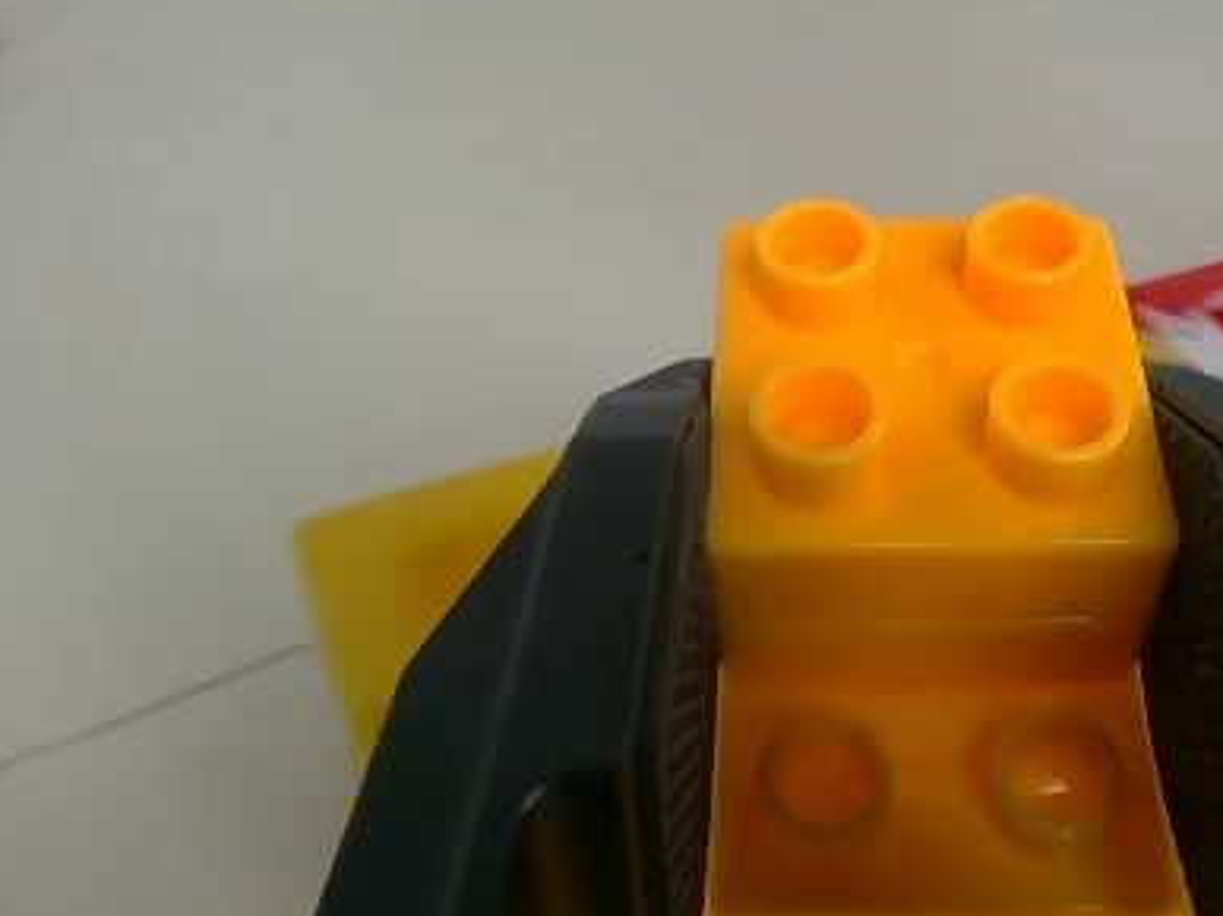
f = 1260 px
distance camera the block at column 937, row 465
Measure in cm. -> approx. 8.3 cm
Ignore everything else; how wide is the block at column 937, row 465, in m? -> approx. 0.030 m
